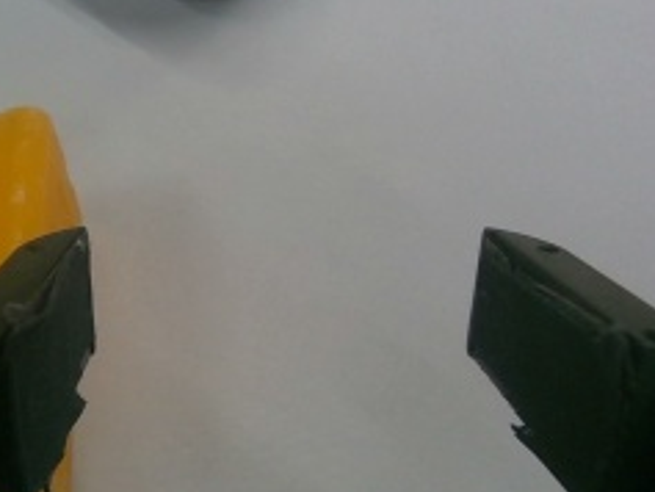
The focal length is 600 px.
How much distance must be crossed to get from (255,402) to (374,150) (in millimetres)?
113

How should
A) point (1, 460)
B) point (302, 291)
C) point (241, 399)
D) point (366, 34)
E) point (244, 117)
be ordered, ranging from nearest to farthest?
point (1, 460), point (241, 399), point (302, 291), point (244, 117), point (366, 34)

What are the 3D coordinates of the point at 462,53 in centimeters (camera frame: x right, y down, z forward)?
(6.0, -8.8, 28.4)

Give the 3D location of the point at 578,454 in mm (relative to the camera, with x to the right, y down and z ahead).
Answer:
(30, 26, 80)

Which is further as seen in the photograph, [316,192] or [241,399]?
[316,192]

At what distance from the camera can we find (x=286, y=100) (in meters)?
0.255

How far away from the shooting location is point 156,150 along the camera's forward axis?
0.233 metres

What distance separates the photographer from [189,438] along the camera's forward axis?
0.190 metres

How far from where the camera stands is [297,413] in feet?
0.658

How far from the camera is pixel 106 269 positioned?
0.208m

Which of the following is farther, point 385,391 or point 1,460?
point 385,391

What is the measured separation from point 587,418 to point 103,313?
0.164m

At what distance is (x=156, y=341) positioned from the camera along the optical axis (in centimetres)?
20.1

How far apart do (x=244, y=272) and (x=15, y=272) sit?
14.0 centimetres

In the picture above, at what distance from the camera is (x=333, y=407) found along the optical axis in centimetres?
20.4

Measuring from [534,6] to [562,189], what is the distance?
103 mm

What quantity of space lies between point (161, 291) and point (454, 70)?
16.5 centimetres

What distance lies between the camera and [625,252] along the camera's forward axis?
0.252 meters

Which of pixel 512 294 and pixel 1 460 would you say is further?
pixel 512 294

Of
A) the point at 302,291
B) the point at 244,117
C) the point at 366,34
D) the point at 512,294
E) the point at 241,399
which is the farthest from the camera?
the point at 366,34

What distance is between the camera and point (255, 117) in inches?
9.78

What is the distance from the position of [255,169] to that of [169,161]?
0.034 m

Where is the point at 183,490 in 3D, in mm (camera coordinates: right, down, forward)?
(-45, 76, 183)
